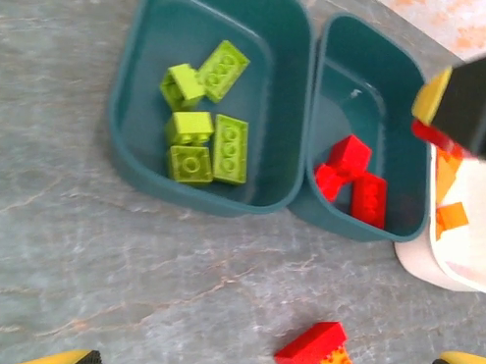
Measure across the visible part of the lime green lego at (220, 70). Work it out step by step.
True span ≈ 3.4 cm
Edge pixels: (207, 59), (234, 82)
Apparent span = sqrt((234 - 207)^2 + (82 - 59)^2) = 35 px
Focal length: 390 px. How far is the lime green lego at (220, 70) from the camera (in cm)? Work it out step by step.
Depth = focal length * true span / apparent span = 390 * 3.4 / 35 = 37.9 cm
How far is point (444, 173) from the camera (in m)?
0.499
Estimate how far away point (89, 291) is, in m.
0.291
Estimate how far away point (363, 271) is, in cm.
43.7
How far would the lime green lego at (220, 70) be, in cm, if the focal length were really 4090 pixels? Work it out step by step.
Depth = focal length * true span / apparent span = 4090 * 3.4 / 35 = 397.3 cm
